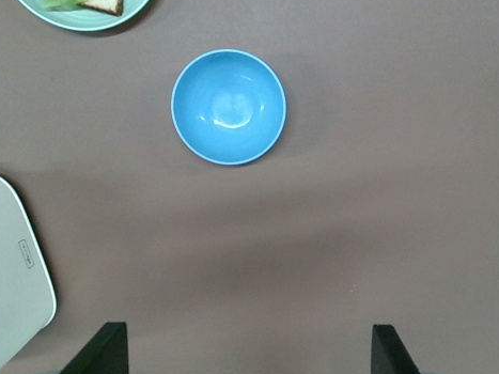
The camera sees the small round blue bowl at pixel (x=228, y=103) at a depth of 20.6 in.
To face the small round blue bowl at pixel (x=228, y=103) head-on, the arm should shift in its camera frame up.
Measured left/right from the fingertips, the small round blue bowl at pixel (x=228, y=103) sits 2.1 in to the left.
